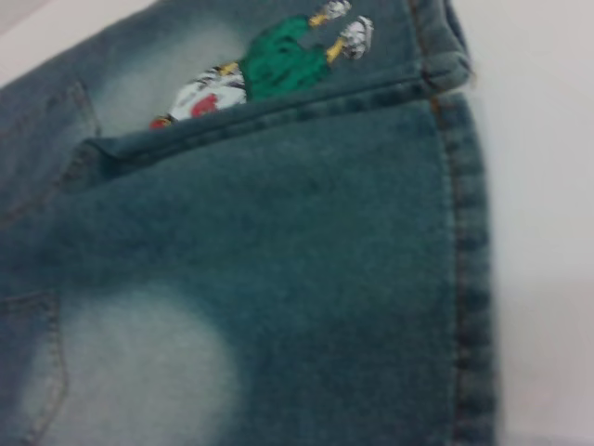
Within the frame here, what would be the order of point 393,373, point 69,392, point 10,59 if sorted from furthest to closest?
1. point 10,59
2. point 69,392
3. point 393,373

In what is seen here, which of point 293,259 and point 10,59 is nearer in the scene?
point 293,259

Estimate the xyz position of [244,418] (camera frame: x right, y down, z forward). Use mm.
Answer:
(-22, 73, 213)

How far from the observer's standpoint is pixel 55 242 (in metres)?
0.29

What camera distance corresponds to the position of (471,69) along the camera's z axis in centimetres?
21.7

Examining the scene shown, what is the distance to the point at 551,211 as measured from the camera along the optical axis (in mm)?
185

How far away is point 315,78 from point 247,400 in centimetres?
14.0

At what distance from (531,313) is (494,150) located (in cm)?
6.0

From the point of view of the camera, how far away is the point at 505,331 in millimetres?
179

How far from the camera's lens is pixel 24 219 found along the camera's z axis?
31.8 cm

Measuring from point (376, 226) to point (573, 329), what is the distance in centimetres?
7.5

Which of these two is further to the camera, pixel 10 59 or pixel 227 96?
pixel 10 59

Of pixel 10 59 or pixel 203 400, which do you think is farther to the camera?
pixel 10 59

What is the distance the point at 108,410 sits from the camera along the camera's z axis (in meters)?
0.25

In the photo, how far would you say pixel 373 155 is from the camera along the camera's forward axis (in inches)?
8.80

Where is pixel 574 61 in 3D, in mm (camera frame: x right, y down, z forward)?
(95, -57, 198)

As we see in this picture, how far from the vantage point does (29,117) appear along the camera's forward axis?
37.7 centimetres

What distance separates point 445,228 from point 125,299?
0.15 m

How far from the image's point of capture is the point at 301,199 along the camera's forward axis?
0.762 feet

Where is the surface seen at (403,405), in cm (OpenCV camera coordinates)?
(3.2, 5.9, 18.4)

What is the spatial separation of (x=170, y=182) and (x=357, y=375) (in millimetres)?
127

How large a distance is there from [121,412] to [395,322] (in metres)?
0.13

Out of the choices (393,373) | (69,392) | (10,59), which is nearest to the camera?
(393,373)
